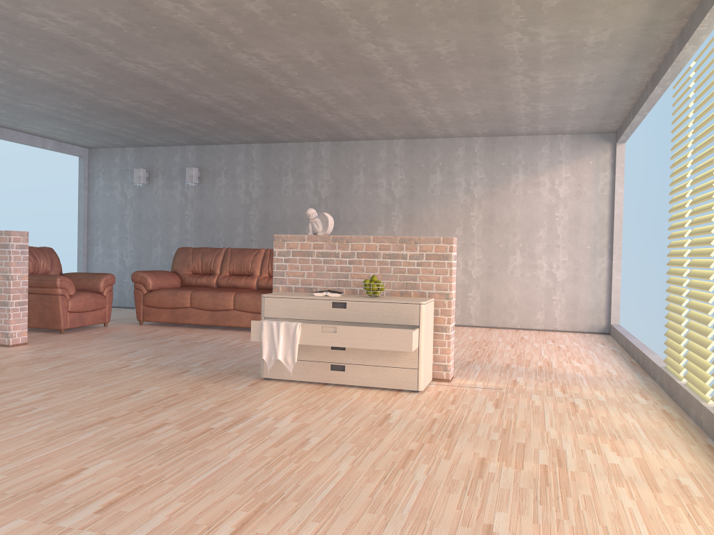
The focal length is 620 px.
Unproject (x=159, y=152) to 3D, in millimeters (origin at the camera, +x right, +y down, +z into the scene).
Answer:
(-2979, -1739, 9320)

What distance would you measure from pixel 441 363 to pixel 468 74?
8.16ft

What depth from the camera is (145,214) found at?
9.40m

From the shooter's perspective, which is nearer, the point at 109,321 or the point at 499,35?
the point at 499,35

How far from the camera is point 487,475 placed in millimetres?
2595

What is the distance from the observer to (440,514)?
219 cm

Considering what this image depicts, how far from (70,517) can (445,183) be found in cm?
670

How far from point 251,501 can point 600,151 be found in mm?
6710

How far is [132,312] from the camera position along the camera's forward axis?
8.94 metres

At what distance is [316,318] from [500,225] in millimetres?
4315

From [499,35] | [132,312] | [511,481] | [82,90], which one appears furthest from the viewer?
[132,312]

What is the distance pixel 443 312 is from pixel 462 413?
104cm

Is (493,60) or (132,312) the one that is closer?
(493,60)

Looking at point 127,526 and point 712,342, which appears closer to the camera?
point 127,526

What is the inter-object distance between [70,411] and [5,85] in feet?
13.2

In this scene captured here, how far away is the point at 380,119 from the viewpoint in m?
7.10

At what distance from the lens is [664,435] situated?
326 cm

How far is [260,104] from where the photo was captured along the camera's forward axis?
6.49m

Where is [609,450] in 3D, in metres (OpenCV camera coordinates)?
(1.21, 0.88, 2.98)

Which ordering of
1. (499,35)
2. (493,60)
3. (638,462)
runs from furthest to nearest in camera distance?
1. (493,60)
2. (499,35)
3. (638,462)

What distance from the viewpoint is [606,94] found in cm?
579

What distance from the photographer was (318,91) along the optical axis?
5.94 m

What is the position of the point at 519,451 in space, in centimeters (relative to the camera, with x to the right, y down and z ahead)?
(77, 87, 292)
